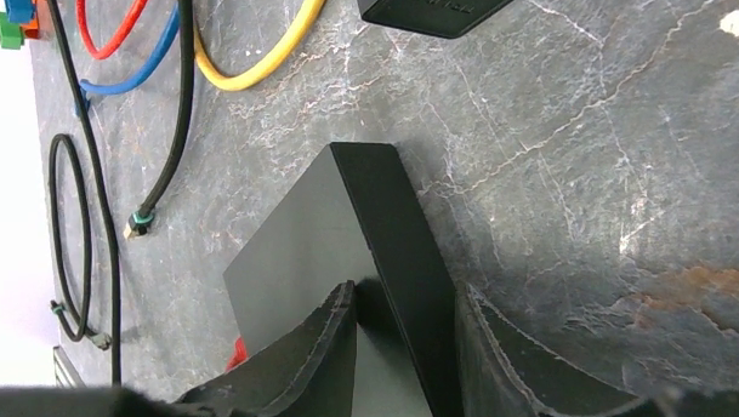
What's the range from the camera to the surface at <452, 255>, in inches? Format: JSON
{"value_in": 6.1}
Say the depth of the surface at <368, 143>. (Unit: inches) Format: JSON
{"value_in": 6.5}
Of the two, the surface at <60, 247> and the surface at <272, 104>, which one is farther back? Format: JSON
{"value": "surface at <60, 247>"}
